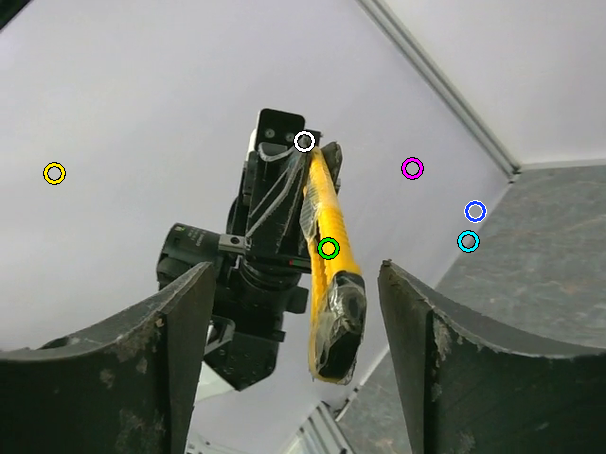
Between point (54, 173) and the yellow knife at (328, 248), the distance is 0.695m.
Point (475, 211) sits 0.910m from the camera.
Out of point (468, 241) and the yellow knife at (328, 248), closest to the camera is the yellow knife at (328, 248).
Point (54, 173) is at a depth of 0.644m.
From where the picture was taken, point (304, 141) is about 0.180m away.
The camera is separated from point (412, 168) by 0.849m.
